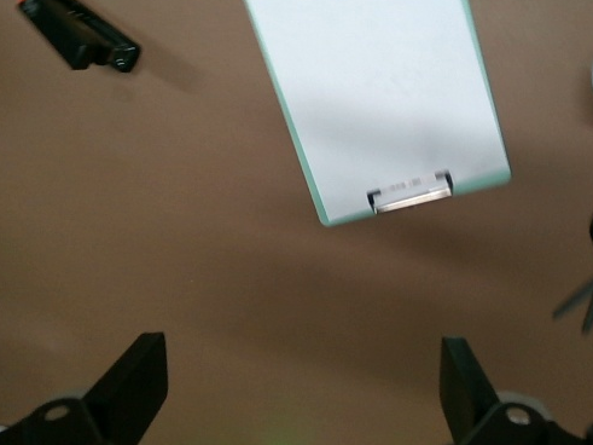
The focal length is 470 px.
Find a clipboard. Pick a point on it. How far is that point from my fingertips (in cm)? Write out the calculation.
Where the fingertips would meet: at (307, 347), depth ~ 16.4 cm
Clipboard: at (361, 17), depth ~ 49.1 cm
Forward = object depth - fingertip depth = 49.1 - 16.4 = 32.7 cm
Right of the fingertips ~ 3.5 cm
Down from the fingertips ~ -22.8 cm
Straight-line distance = sqrt(forward**2 + right**2 + down**2) = sqrt(32.7**2 + 3.5**2 + (-22.8)**2) = 40.0 cm
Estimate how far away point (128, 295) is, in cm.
63.6
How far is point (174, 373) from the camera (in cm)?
65.6
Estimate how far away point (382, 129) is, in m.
0.517
